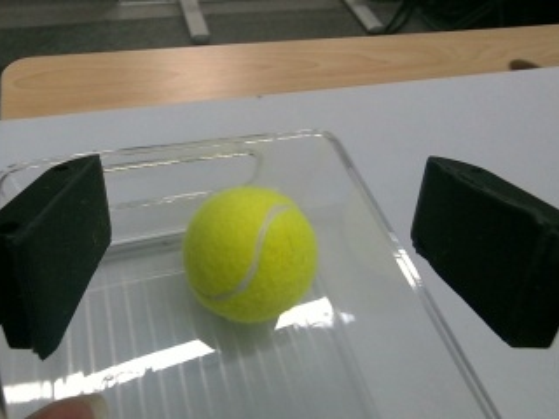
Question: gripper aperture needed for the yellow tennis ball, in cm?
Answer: 6.3 cm

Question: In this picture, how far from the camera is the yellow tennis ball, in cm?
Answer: 16.7 cm

